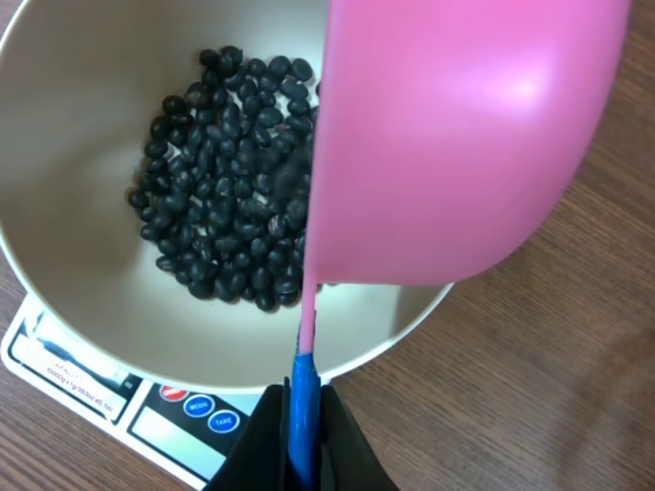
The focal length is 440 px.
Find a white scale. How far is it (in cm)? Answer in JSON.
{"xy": [176, 424], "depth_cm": 21.7}
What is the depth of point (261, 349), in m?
0.162
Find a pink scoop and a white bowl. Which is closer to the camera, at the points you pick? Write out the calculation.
Pink scoop: pixel (467, 82), depth ≈ 6.2 cm
White bowl: pixel (94, 55), depth ≈ 17.1 cm
Comparison: 6.2 < 17.1
Answer: pink scoop
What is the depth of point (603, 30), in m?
0.061
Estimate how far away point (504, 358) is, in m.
0.236
